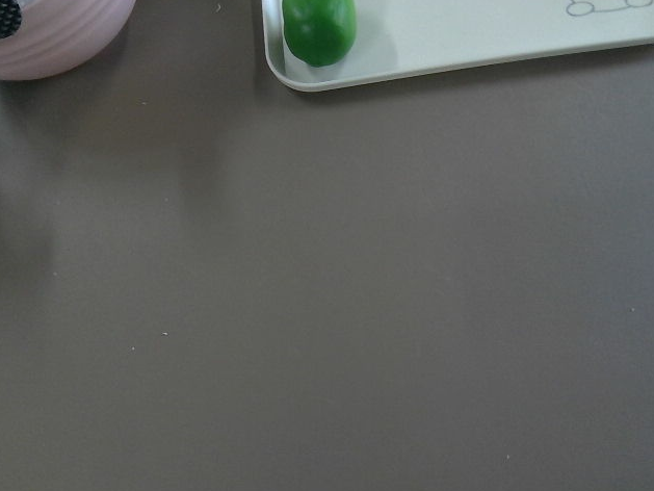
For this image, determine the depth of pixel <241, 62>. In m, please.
approximately 0.363 m
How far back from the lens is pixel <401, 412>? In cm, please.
approximately 27.8 cm
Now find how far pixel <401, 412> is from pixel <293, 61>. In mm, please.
approximately 252 mm
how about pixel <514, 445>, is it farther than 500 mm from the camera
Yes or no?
no
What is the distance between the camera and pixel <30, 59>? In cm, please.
approximately 30.7 cm
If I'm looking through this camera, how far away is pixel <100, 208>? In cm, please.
approximately 33.8 cm
